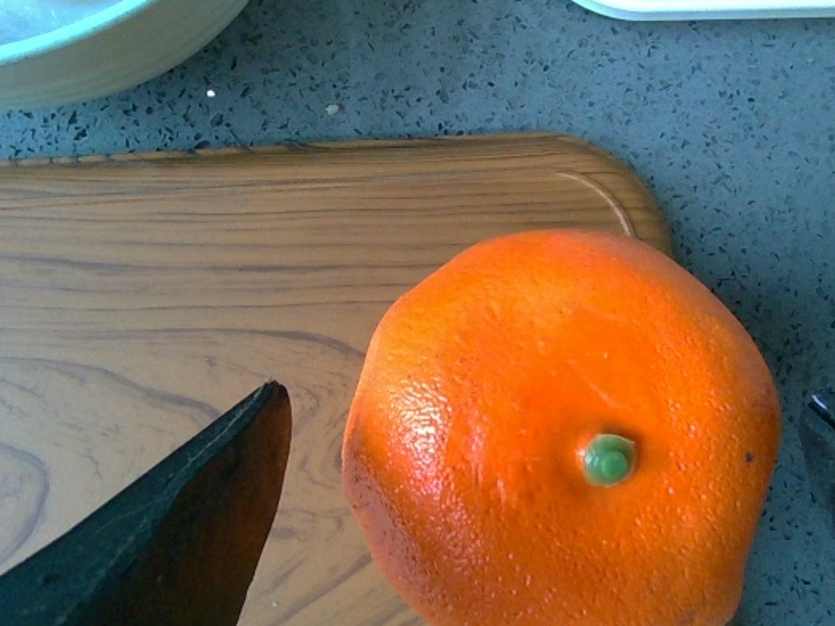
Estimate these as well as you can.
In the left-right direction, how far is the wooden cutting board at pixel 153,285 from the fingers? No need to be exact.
9 centimeters to the left
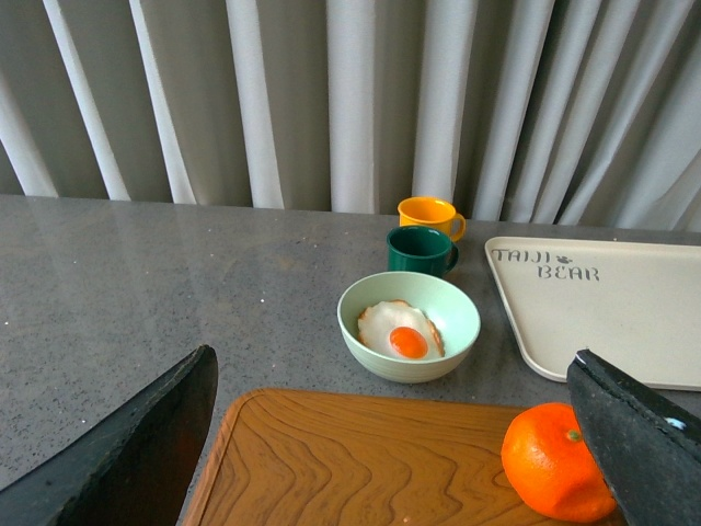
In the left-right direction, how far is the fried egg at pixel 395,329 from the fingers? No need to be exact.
4 centimeters to the right
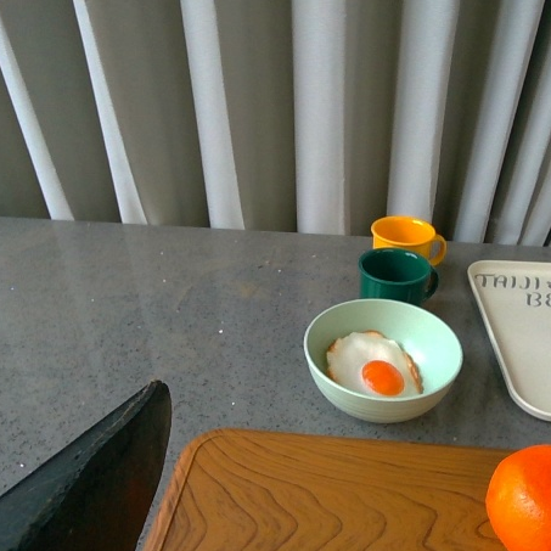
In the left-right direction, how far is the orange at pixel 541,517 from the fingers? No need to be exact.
12 centimeters to the right
